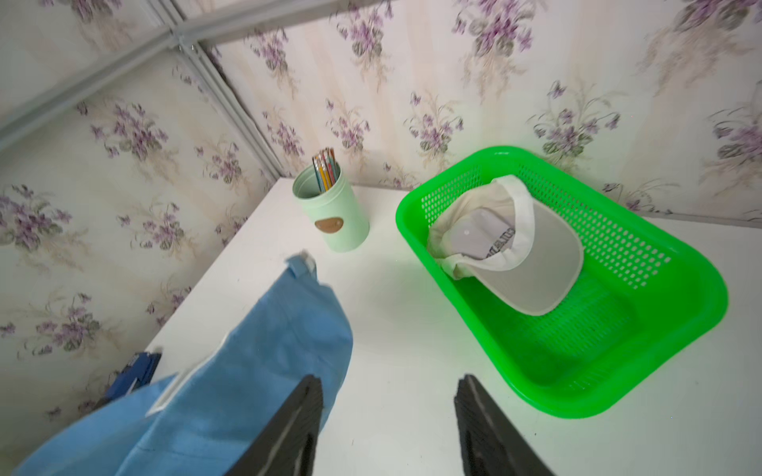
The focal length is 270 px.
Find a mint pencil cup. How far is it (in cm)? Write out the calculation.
Position in the image: (334, 212)
Endpoints: (310, 220), (354, 195)
Span in pixels = √((354 − 310)² + (220 − 195)²) = 51 px
True span ≈ 9.6 cm
Depth = focal length × true span ÷ span in pixels = 270 × 9.6 ÷ 51 = 50.8 cm
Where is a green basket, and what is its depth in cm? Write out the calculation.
Position in the image: (647, 298)
Endpoints: (471, 329), (626, 209)
Span in pixels = √((626 − 471)² + (329 − 209)²) = 196 px
True span ≈ 26.5 cm
Depth = focal length × true span ÷ span in pixels = 270 × 26.5 ÷ 196 = 36.5 cm
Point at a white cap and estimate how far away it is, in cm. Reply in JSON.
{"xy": [498, 238], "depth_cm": 46.5}
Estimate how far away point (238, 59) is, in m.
0.623
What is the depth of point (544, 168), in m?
0.447
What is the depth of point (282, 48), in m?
0.555
